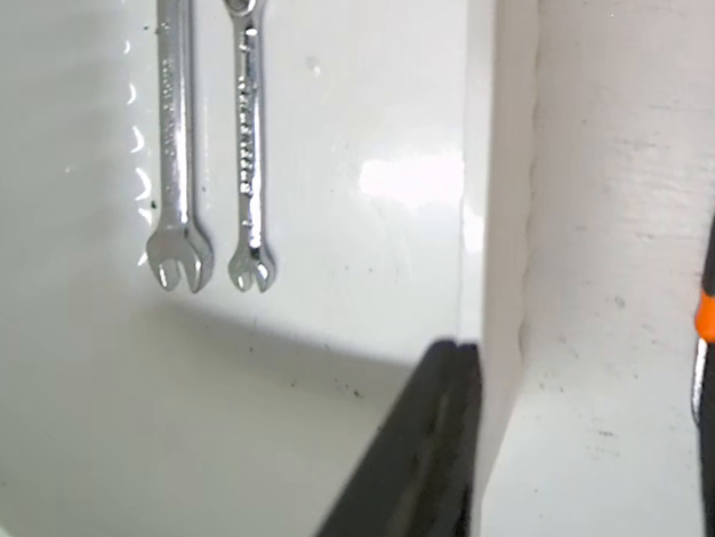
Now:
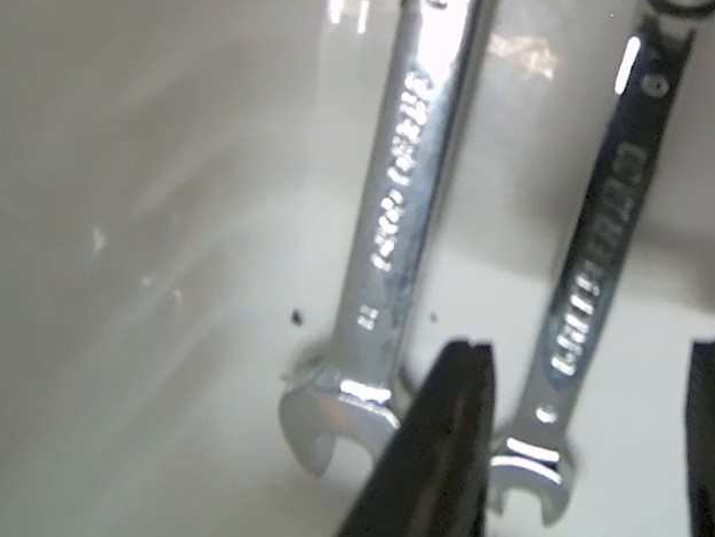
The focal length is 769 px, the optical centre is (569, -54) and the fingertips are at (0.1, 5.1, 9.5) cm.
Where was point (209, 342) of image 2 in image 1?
[105, 213]
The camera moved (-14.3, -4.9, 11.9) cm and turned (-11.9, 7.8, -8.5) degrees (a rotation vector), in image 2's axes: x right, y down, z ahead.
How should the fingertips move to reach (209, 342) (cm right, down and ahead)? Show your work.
Match in image 1: (105, 213)
Lens distortion: small
With the camera's turn undone = (105, 213) rotated by (11.9, -7.8, 8.5) degrees = (-53, -20)
Disparity in y = -20 - 342 = -362 px
Pixels from centre = -20 - (-54) = 34 px
Depth = (focal length * move down - pixels from centre * move ahead) / disparity = (769 * (-4.9) - 34 * 11.9) / (-362) = (-3768.1 - 404.6) / (-362) = -4172.7 / (-362) = 11.5 cm
Right of the camera ~ -5.4 cm
Down from the camera ~ 5.5 cm
Offset = (right, down, depth) - fingertips = (-5.4, 5.5, 11.5) - (0.1, 5.1, 9.5) = (-5.5, 0.4, 2.0) cm
Would the fingertips close on that exact spot? no
